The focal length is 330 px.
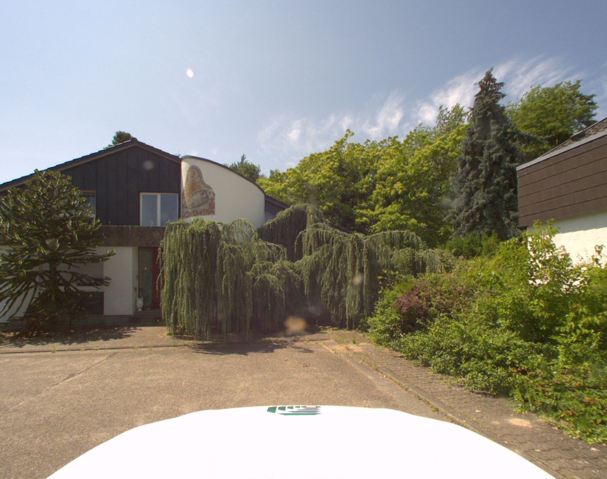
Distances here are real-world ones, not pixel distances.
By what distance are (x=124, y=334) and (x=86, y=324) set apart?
2955 millimetres

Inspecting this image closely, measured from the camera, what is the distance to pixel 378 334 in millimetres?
7929

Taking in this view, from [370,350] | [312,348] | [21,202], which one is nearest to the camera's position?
[370,350]

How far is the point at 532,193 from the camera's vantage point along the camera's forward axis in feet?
26.6

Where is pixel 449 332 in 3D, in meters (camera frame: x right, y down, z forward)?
(2.50, 1.58, 5.64)

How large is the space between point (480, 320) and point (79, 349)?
8706 millimetres

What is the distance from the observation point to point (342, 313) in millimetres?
10221

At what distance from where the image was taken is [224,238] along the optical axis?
8713 mm

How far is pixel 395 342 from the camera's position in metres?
6.54

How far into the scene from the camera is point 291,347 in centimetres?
767

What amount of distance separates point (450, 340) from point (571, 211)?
4230mm

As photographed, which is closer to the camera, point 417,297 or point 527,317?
point 527,317

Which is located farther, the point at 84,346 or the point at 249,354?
the point at 84,346

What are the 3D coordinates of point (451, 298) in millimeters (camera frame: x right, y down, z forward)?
(3054, 1233, 6898)

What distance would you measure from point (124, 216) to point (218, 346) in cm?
860

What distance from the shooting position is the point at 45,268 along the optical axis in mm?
11443

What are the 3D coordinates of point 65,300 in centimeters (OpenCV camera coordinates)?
(-746, 188, 983)

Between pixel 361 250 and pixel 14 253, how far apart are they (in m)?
11.8

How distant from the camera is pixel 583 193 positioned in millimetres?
6946

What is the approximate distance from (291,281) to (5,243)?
8607mm

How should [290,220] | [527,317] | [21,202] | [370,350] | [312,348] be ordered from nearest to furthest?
[527,317]
[370,350]
[312,348]
[21,202]
[290,220]

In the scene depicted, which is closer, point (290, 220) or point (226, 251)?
point (226, 251)

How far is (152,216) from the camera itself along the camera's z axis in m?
15.6
